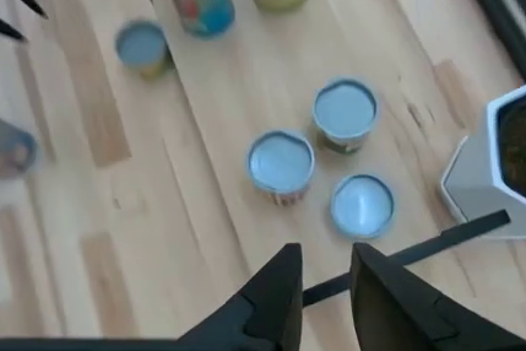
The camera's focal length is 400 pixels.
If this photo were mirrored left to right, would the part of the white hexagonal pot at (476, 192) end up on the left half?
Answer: yes
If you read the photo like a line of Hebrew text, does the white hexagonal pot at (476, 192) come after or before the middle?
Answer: before
